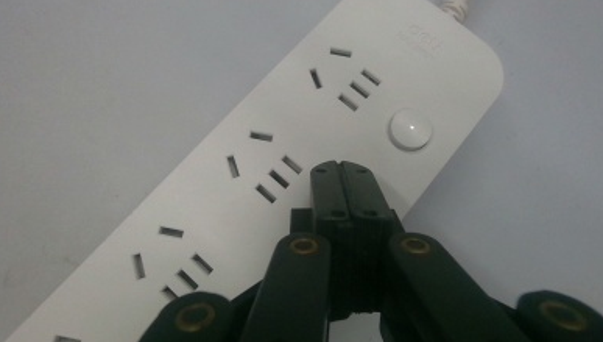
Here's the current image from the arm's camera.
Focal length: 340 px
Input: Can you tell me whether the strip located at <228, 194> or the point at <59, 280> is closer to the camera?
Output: the strip located at <228, 194>
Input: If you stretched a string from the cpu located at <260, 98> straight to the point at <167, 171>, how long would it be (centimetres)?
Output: I don't see the cpu anywhere in the frame.
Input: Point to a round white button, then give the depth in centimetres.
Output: <410, 130>, 11.5 cm
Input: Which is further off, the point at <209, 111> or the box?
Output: No box in view, so I can't say.
